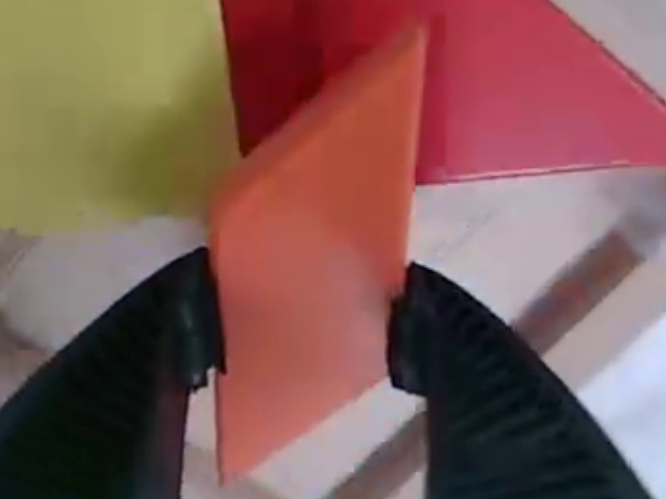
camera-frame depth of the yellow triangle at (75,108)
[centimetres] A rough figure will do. 12 centimetres from the camera.
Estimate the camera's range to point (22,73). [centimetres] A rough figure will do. About 12 centimetres from the camera.
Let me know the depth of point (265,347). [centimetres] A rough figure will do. The depth is 13 centimetres.
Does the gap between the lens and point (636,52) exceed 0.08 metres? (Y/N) Y
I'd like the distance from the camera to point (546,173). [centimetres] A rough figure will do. Looks like 13 centimetres.
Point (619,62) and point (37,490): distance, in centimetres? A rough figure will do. Roughly 9 centimetres in a straight line.
